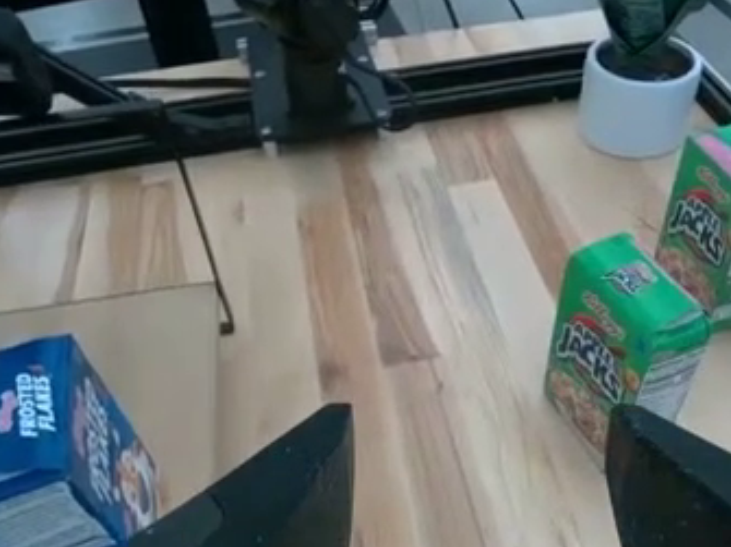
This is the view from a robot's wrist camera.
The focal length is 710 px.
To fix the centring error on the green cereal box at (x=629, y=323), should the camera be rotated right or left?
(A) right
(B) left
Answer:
(A) right
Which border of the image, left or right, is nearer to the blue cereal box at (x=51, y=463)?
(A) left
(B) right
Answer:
(A) left
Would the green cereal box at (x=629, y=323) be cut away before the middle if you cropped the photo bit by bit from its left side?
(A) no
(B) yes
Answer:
(A) no
